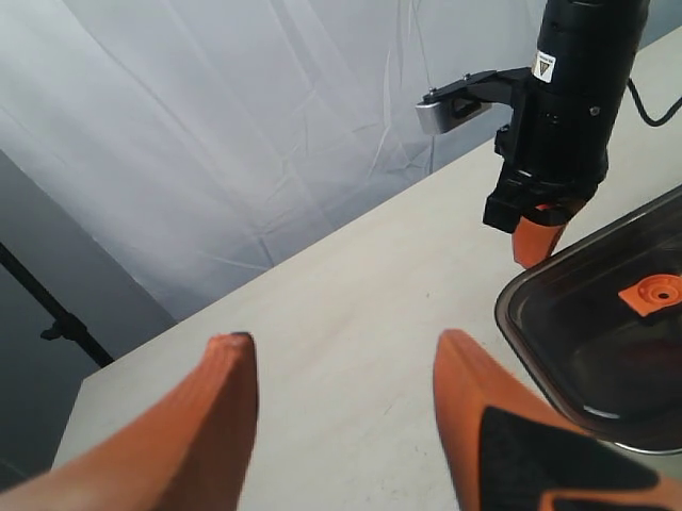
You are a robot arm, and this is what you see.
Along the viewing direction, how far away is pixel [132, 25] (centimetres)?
64.1
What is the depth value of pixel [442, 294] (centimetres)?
53.5
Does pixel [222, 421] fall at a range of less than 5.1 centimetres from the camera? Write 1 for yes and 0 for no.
0
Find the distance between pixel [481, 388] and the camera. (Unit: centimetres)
9.0
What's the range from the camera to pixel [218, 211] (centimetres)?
79.1
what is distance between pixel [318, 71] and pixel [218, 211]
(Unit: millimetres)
253
